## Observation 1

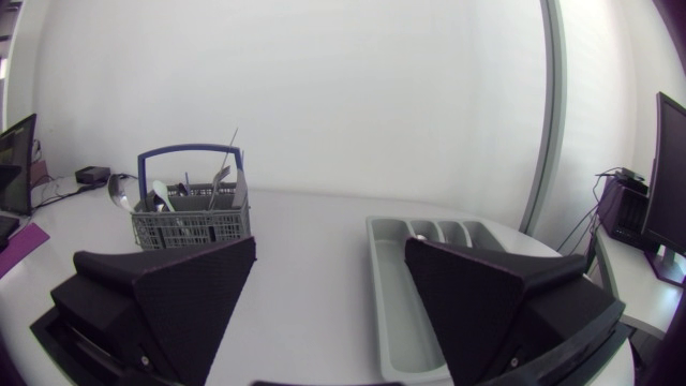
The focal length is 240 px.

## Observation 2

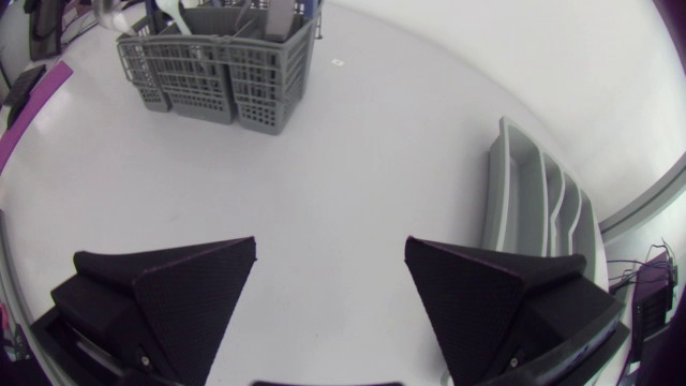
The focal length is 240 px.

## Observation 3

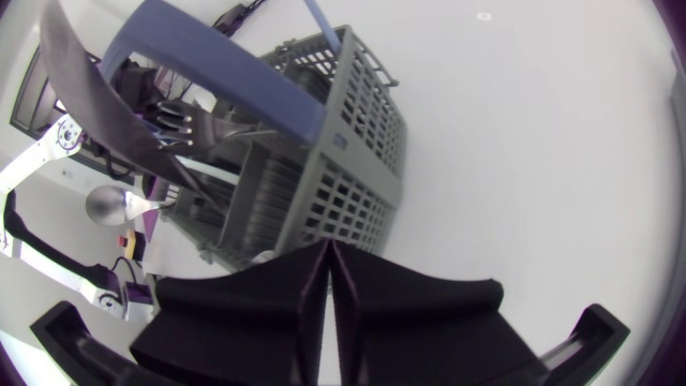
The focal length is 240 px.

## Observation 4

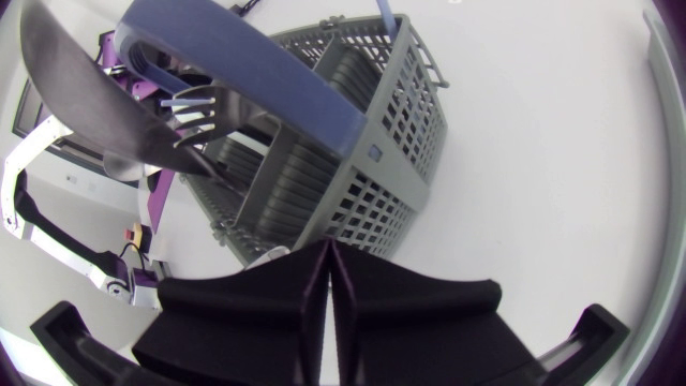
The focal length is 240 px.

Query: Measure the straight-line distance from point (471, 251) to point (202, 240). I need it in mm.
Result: Around 401 mm, point to point.
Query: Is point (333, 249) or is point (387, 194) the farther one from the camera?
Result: My answer is point (387, 194).
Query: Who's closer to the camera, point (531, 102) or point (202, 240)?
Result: Point (531, 102) is nearer.
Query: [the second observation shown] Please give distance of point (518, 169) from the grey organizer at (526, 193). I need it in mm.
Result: Roughly 58 mm.
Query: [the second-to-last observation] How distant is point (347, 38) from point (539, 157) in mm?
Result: My estimate is 168 mm.
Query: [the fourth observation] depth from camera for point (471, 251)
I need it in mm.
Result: Somewhere near 153 mm.
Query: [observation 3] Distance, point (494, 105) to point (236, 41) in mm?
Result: Around 771 mm.
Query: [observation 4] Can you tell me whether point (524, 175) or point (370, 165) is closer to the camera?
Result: Point (370, 165) is closer to the camera.
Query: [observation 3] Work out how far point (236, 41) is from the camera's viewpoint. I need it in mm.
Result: It's 656 mm away.
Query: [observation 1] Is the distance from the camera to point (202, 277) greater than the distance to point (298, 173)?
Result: No
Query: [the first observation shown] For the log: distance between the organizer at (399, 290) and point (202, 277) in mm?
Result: Somewhere around 375 mm.
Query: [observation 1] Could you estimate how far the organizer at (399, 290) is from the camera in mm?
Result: 368 mm from the camera.
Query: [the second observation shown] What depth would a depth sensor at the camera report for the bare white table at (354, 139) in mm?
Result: 286 mm, roughly.
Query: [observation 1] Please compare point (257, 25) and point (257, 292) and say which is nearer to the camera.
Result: Point (257, 292) is nearer the lens.
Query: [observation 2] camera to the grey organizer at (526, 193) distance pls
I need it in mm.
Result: 273 mm, roughly.
